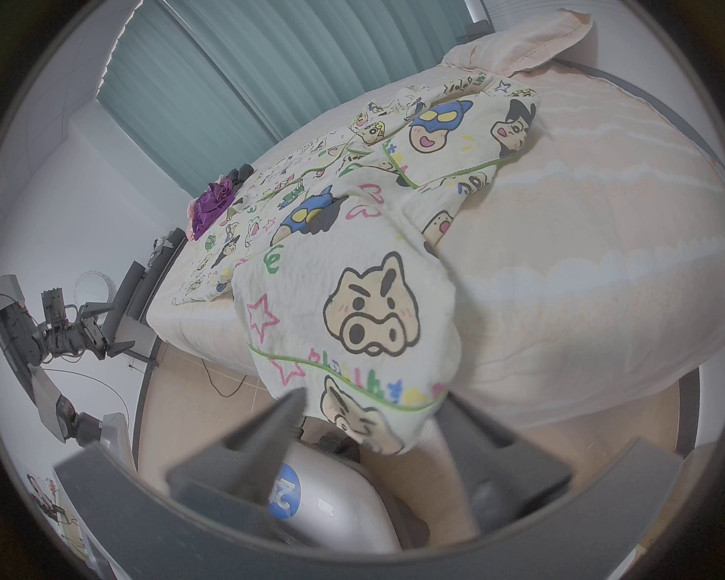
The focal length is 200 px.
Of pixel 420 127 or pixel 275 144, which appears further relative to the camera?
pixel 275 144

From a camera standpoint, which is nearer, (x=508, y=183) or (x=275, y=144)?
(x=508, y=183)

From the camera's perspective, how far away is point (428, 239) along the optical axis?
99 millimetres

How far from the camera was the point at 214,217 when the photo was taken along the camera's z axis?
1.828 ft

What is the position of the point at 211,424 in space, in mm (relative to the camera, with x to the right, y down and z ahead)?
(-736, 658, 683)

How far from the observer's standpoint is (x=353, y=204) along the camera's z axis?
0.349ft

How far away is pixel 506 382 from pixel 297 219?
6.13 inches

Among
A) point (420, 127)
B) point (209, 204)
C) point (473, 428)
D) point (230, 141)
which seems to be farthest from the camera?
point (230, 141)

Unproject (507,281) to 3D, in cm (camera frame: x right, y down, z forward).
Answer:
(6.5, -0.4, 7.5)

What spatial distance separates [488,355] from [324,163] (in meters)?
0.280

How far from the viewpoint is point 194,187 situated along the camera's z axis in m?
1.776

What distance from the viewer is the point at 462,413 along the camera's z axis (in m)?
0.070

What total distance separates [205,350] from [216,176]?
242.2 cm

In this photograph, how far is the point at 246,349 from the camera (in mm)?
162

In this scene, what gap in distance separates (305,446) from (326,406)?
281mm

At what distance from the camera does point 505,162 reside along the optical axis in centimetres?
10.5

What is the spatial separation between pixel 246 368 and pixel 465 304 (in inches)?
8.73

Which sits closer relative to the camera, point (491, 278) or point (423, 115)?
point (491, 278)

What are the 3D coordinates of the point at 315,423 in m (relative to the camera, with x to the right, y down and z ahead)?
(-0.140, 0.409, 0.519)

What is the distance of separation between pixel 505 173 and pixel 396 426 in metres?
0.159

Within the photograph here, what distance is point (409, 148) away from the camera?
0.123 m

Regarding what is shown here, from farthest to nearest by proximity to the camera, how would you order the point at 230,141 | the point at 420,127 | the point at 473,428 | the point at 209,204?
the point at 230,141 > the point at 209,204 > the point at 420,127 > the point at 473,428

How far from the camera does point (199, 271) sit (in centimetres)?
31.6
